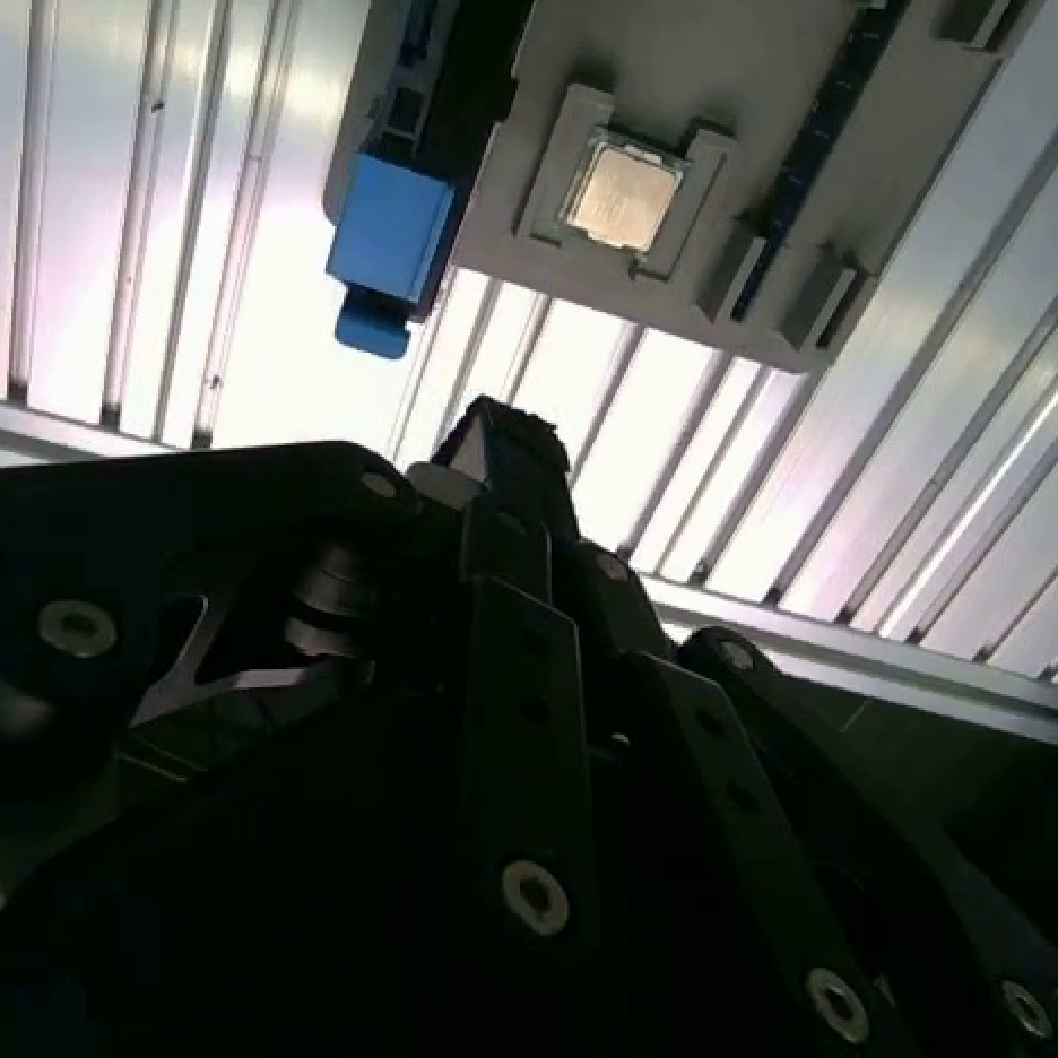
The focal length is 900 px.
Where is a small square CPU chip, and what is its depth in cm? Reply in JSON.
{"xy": [622, 193], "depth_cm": 31.6}
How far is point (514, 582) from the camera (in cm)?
11.3
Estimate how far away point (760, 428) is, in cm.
38.9
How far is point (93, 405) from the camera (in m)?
0.39
